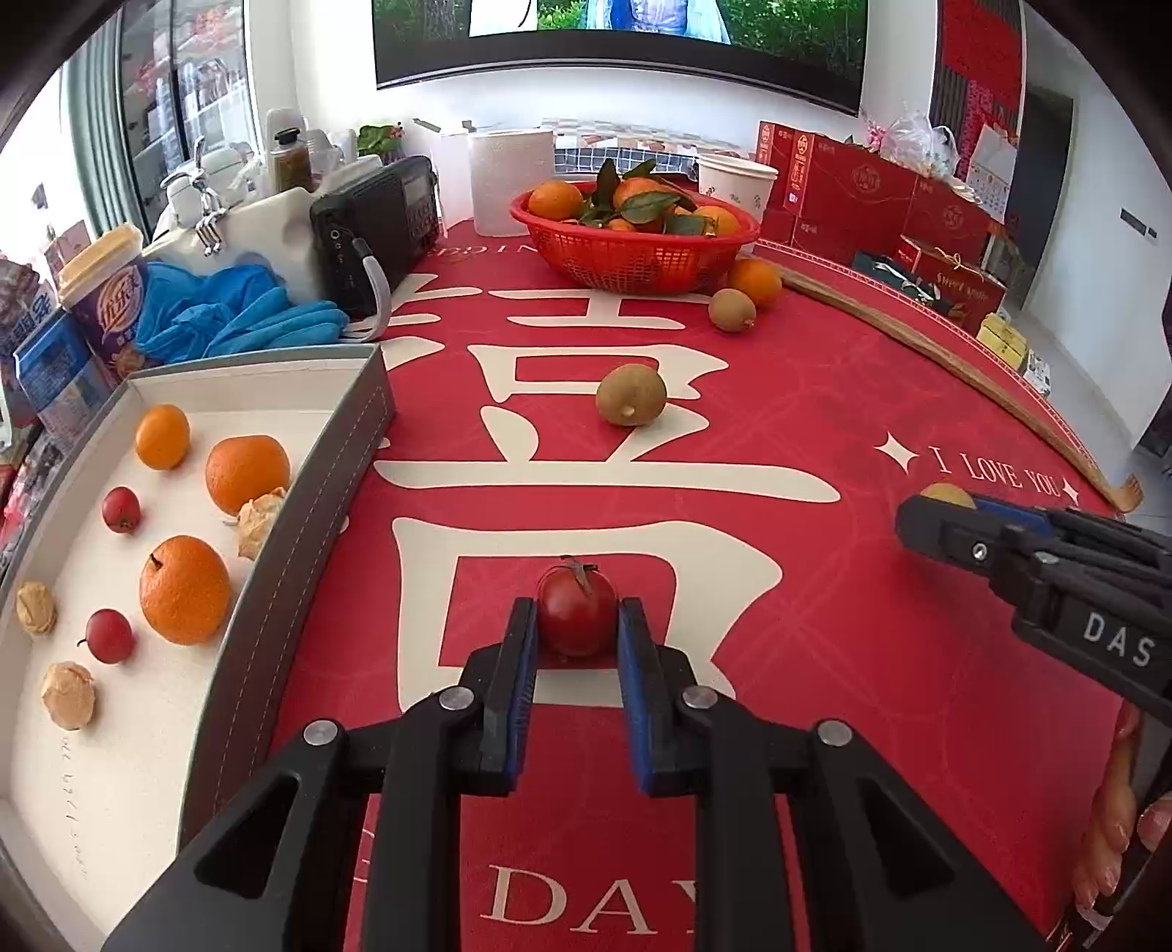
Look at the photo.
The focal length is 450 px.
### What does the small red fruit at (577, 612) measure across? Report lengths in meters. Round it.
The small red fruit at (577, 612): about 0.02 m.

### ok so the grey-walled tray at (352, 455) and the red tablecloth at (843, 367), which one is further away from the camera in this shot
The red tablecloth is farther.

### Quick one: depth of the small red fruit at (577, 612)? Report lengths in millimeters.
I'd estimate 112 mm.

